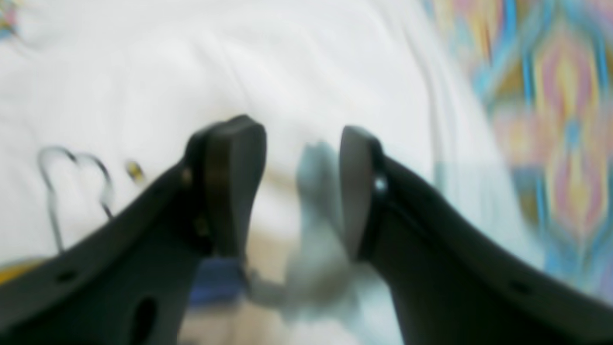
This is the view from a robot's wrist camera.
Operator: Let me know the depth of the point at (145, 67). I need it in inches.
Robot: 7.4 inches.
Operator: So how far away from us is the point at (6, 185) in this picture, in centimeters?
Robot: 20.8 centimeters.
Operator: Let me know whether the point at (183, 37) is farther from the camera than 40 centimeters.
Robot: No.
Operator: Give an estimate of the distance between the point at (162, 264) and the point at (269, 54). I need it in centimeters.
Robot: 13.7 centimeters.
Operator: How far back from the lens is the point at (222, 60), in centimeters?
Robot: 18.1 centimeters.
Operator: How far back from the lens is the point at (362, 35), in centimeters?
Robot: 17.0 centimeters.
